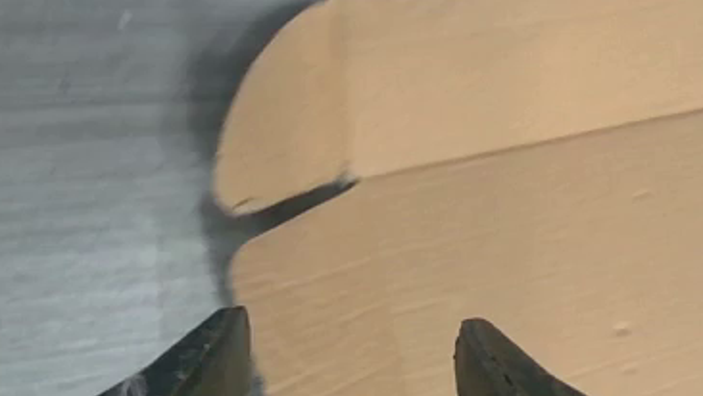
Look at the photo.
<question>What forward advance puts the fingertips level with the box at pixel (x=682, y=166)?
a) 0.085 meters
b) 0.189 meters
c) 0.127 meters
d) 0.281 meters</question>
<answer>c</answer>
<question>For the box, what's the left/right correction for the gripper?
a) left by 0.131 meters
b) right by 0.131 meters</question>
<answer>b</answer>
